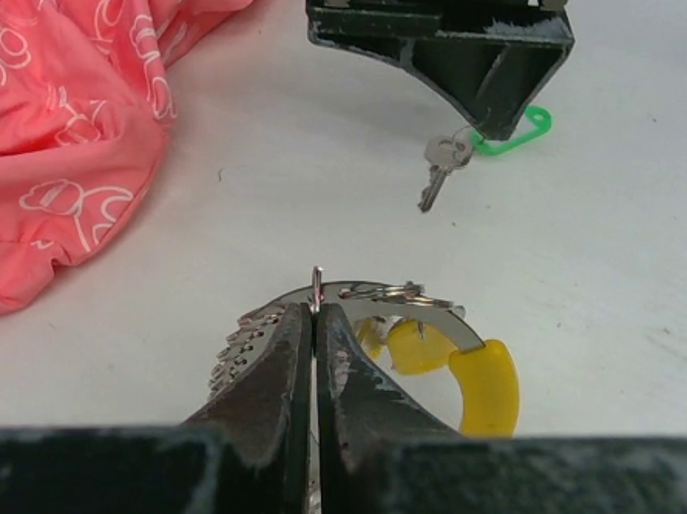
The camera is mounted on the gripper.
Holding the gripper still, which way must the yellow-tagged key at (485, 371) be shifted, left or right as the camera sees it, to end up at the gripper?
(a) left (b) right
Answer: (a)
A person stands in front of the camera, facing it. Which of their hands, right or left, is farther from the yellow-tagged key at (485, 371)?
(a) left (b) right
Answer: (b)
